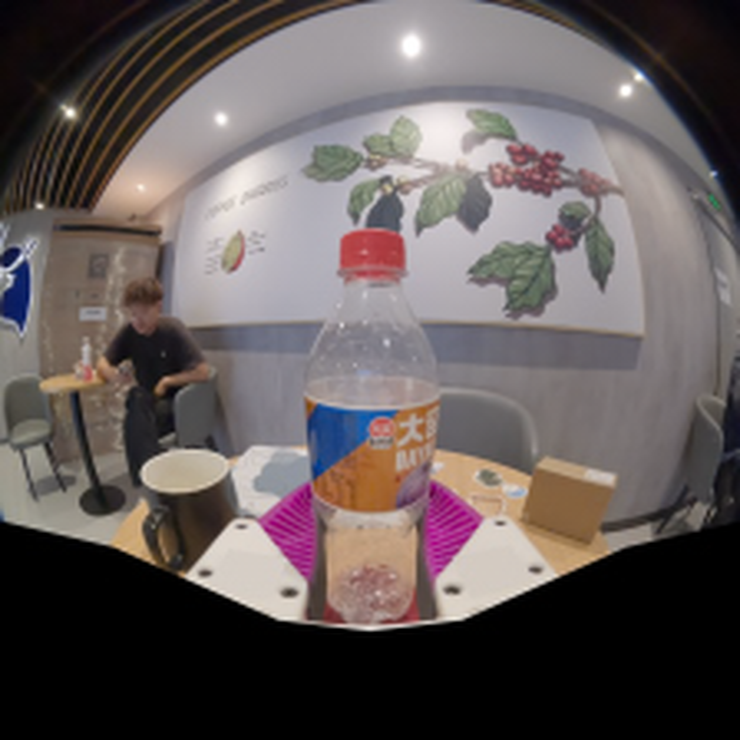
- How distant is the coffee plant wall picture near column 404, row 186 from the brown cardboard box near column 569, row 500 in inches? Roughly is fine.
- about 51 inches
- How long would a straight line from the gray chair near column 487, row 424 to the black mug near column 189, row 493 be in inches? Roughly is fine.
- about 39 inches
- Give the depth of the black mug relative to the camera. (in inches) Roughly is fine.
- about 7 inches
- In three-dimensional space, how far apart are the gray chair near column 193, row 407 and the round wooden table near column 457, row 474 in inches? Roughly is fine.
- about 60 inches
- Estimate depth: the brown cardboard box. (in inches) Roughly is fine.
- about 9 inches
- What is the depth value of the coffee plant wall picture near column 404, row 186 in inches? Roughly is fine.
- about 44 inches
